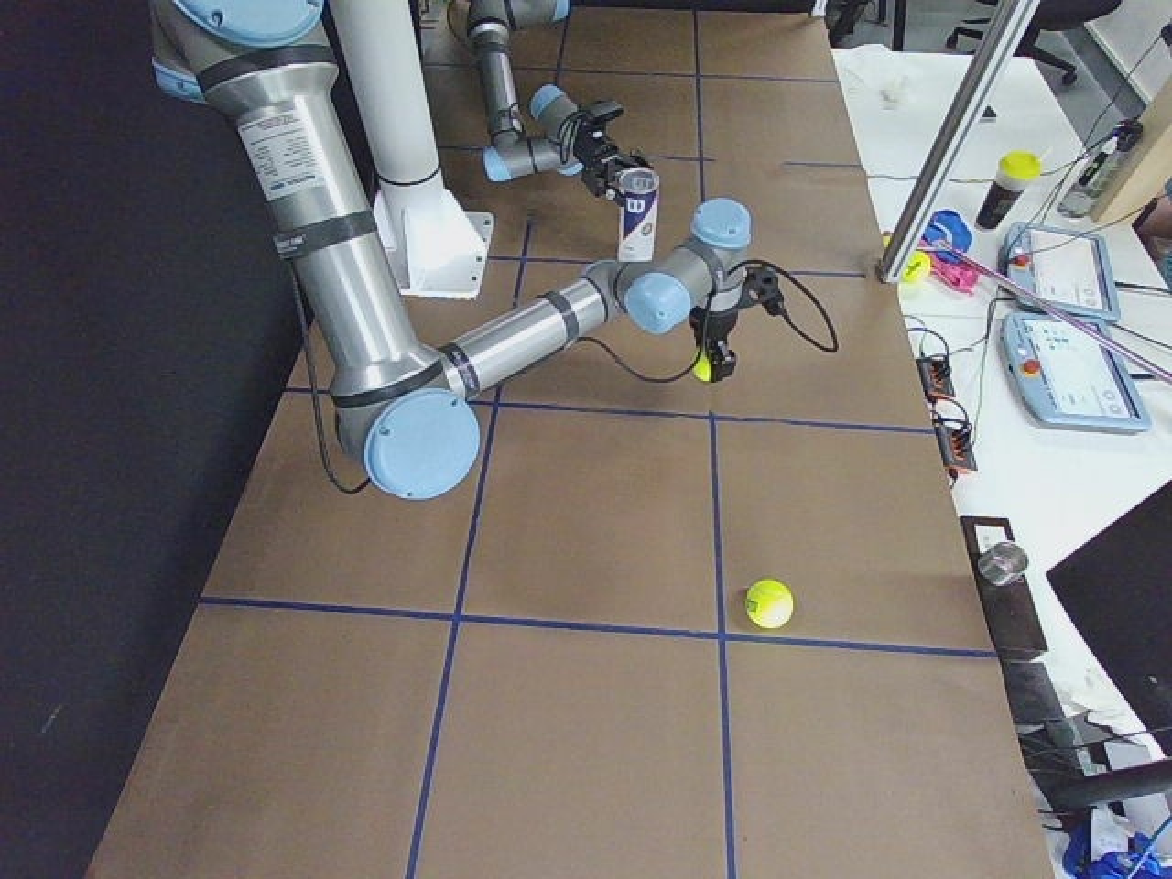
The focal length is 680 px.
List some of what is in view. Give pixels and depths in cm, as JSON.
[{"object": "metal cup", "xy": [998, 564], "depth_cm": 108.0}, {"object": "blue cloth", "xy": [947, 233], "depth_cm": 167.6}, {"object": "aluminium frame post", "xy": [1004, 33], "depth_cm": 102.1}, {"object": "spare tennis balls on desk", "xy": [920, 266], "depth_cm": 155.0}, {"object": "dark bottle yellow lid", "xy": [1017, 167], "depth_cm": 156.2}, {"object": "black computer monitor", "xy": [1117, 590], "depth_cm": 88.4}]
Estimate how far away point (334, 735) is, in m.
0.93
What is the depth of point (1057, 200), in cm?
174.7
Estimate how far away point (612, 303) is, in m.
0.95
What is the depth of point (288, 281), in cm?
63.4
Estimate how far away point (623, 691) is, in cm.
96.4
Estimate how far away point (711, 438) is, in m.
1.22
